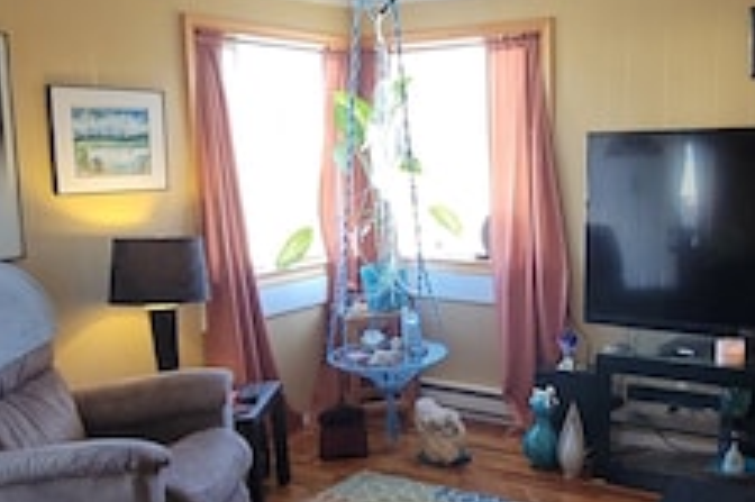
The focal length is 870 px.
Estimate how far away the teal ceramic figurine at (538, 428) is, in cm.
352.5
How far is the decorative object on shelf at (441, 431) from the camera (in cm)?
364.3
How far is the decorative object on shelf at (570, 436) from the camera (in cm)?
343.0
